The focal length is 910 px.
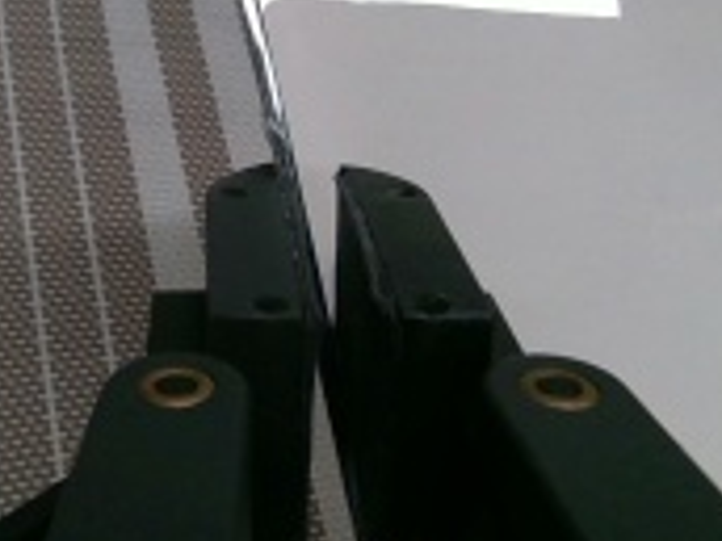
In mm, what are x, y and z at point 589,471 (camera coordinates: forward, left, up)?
(65, -15, -13)

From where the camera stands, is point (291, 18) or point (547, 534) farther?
point (291, 18)

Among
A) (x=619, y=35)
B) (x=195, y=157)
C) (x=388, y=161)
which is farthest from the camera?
(x=195, y=157)

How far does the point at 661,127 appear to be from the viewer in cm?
16.8

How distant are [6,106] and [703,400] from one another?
0.150 m

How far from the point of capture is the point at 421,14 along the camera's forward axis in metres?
0.159

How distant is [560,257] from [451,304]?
7.4 centimetres

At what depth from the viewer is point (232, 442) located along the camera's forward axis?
6.6cm

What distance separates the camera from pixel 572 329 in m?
0.145

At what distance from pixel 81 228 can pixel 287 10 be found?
7.2 centimetres

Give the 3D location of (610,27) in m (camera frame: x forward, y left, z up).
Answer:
(0.170, -0.045, 0.045)

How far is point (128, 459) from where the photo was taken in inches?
2.49

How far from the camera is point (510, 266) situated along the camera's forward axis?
145 mm

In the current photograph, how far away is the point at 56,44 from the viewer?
0.205 meters

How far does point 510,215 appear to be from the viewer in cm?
14.9

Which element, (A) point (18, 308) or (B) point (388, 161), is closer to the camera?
(B) point (388, 161)

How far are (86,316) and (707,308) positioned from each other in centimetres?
11.4

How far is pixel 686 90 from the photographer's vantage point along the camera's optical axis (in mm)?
172

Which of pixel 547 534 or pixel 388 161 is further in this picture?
pixel 388 161

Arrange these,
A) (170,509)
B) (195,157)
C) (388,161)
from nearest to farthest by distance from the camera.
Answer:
1. (170,509)
2. (388,161)
3. (195,157)

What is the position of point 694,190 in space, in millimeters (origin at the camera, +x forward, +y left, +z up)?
(166, -57, 14)

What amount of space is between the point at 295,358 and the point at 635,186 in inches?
3.96

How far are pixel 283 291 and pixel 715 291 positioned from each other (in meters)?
0.102
